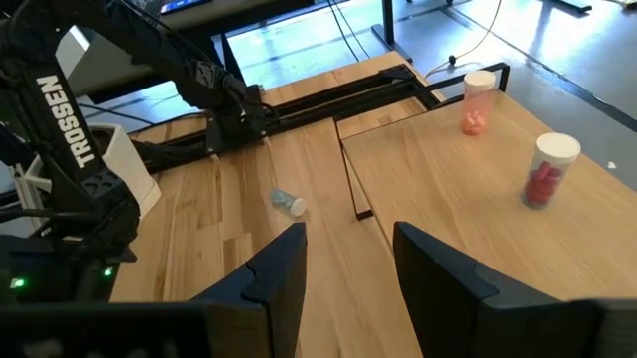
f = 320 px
From the camera, how far is the point at 616,160 (cm)? A rough figure will do.
Answer: 143 cm
What is the distance between the camera and the point at 464,267 (cm)? A rough figure will do.
Answer: 7 cm
Depth estimate for the point at 126,276, please. Report lengths in cm. A rough figure will do.
Answer: 48 cm
At what distance from the camera does the point at 220,151 appear (cm)? A rough figure will do.
Answer: 62 cm
